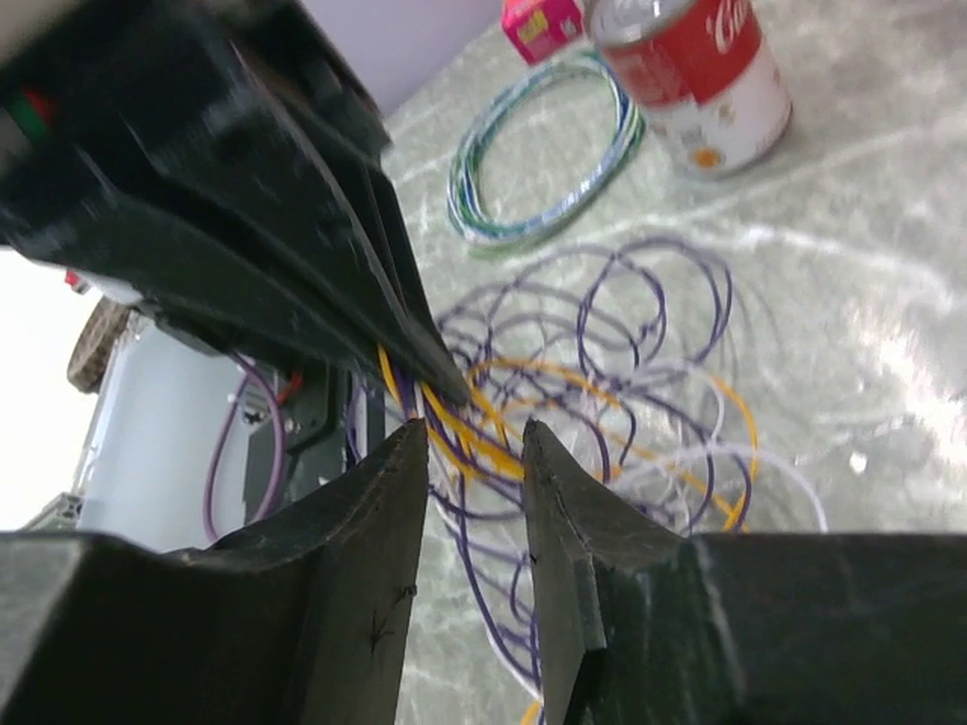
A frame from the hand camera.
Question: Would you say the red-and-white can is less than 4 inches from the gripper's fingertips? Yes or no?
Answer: No

